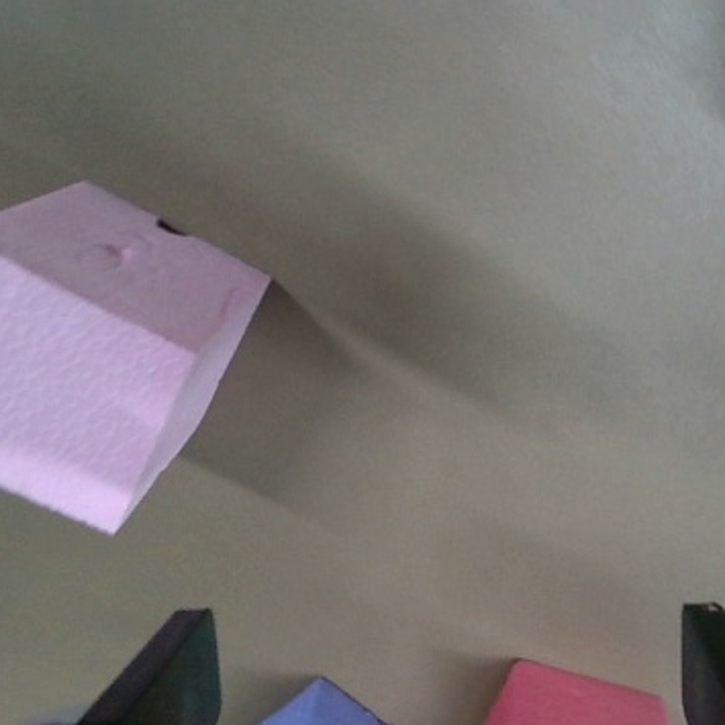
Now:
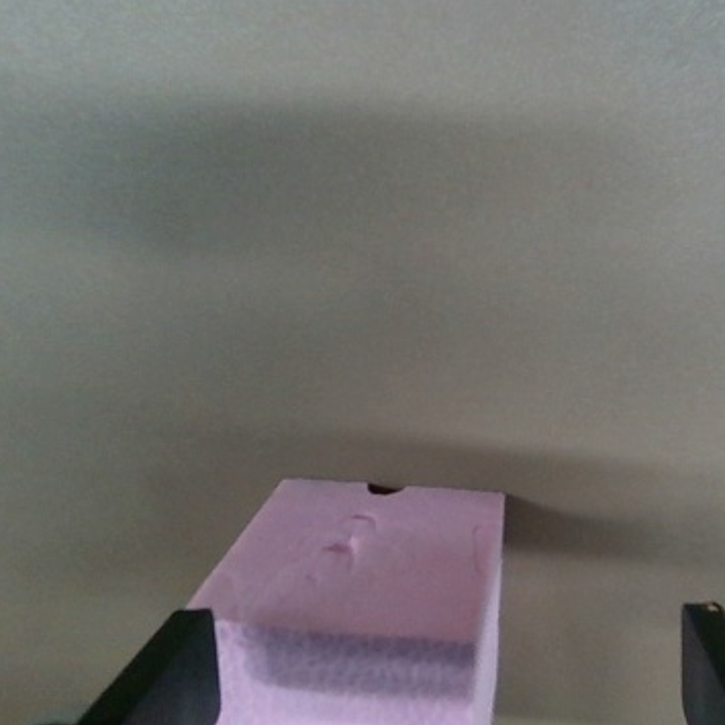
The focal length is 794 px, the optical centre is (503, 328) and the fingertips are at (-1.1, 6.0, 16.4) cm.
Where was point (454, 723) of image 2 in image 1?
[156, 400]
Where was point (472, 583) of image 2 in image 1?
[216, 318]
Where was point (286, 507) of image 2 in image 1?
[79, 202]
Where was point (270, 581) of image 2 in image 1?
[42, 244]
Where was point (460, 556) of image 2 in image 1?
[214, 299]
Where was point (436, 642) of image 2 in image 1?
[166, 341]
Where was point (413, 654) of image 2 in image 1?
[143, 341]
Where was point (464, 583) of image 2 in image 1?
[209, 315]
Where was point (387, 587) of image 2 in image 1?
[142, 291]
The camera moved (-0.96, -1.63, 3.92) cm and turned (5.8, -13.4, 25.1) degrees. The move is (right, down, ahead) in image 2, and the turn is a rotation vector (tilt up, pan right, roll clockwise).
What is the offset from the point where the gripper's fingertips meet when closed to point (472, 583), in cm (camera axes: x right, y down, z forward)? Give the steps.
Same point in image 1: (216, 318)
Lens distortion: small
Corrected for the turn = (216, 318) rotated by (-5.8, 13.4, -25.1) degrees = (444, 474)
Shift in y = 474 - 583 = -109 px
Pixels from centre = 474 - 328 = 146 px
Depth = (focal length * move down - pixels from centre * move ahead) / shift = (794 * (-1.63) - 146 * 3.92) / (-109) = (-1294.22 - 572.32) / (-109) = -1866.54 / (-109) = 17.1 cm
Right of the camera = (x - centre x) * depth / focal length = (472 - 503) * 17.1 / 794 = -0.7 cm
Down from the camera = (y - centre y) * depth / focal length = (583 - 328) * 17.1 / 794 = 5.5 cm
From the fingertips = (right, down, depth) - fingertips = (-0.7, 5.5, 17.1) - (-1.1, 6.0, 16.4) = (0.4, -0.5, 0.7) cm
Between the fingers? maybe
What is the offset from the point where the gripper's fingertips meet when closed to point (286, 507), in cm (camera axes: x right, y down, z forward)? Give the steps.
Same point in image 1: (79, 202)
Lens distortion: small
Corrected for the turn = (79, 202) rotated by (-5.8, 13.4, -25.1) degrees = (295, 425)
Shift in y = 425 - 507 = -82 px
Pixels from centre = 425 - 328 = 97 px
Depth = (focal length * move down - pixels from centre * move ahead) / shift = (794 * (-1.63) - 97 * 3.92) / (-82) = (-1294.22 - 380.24) / (-82) = -1674.46 / (-82) = 20.4 cm
Right of the camera = (x - centre x) * depth / focal length = (286 - 503) * 20.4 / 794 = -5.6 cm
Down from the camera = (y - centre y) * depth / focal length = (507 - 328) * 20.4 / 794 = 4.6 cm
From the fingertips = (right, down, depth) - fingertips = (-5.6, 4.6, 20.4) - (-1.1, 6.0, 16.4) = (-4.5, -1.4, 4.0) cm
Between the fingers? no
